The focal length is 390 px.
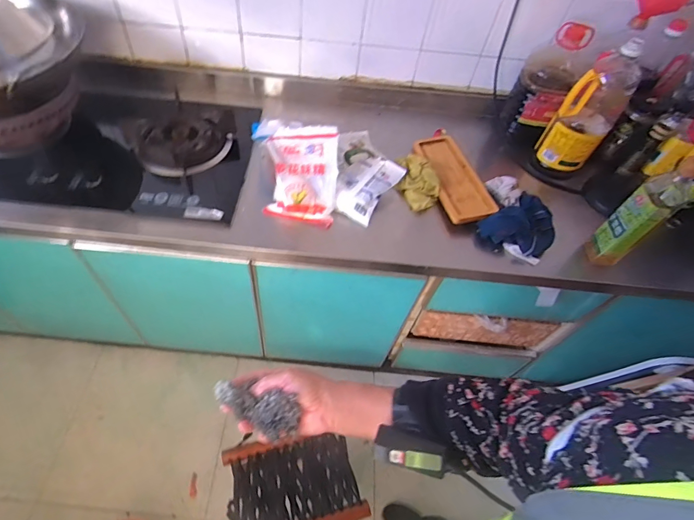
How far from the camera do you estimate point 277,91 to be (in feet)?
4.182

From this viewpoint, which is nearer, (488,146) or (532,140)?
(532,140)

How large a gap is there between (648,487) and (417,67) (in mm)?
1109

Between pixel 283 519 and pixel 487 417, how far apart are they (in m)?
0.747

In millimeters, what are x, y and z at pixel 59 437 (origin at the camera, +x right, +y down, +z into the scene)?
(-943, 581, 1197)

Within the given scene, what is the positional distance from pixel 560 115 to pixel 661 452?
963 millimetres

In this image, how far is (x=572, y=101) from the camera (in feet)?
3.072

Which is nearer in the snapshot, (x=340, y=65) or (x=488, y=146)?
(x=340, y=65)

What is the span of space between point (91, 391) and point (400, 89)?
141.8 cm

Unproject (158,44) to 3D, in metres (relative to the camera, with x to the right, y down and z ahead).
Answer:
(-0.519, -0.590, 1.022)

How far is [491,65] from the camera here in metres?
1.032

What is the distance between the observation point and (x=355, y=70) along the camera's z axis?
107.9cm

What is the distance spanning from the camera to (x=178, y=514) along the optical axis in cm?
113.9

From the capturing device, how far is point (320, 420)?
45.3 cm

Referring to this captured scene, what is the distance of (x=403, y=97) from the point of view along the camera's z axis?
118.0 centimetres

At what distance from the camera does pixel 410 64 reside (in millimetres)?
1068

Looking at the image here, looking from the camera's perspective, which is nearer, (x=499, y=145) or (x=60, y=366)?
(x=499, y=145)

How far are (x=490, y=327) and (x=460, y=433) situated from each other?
2.666ft

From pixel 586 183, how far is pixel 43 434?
6.068 ft

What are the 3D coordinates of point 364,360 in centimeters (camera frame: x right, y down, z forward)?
(5.7, 36.6, 142.8)

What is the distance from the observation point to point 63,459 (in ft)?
3.723

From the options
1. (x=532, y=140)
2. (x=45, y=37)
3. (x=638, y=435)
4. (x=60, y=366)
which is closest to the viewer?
(x=638, y=435)

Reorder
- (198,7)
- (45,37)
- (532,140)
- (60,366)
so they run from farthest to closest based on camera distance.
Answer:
(60,366)
(532,140)
(198,7)
(45,37)
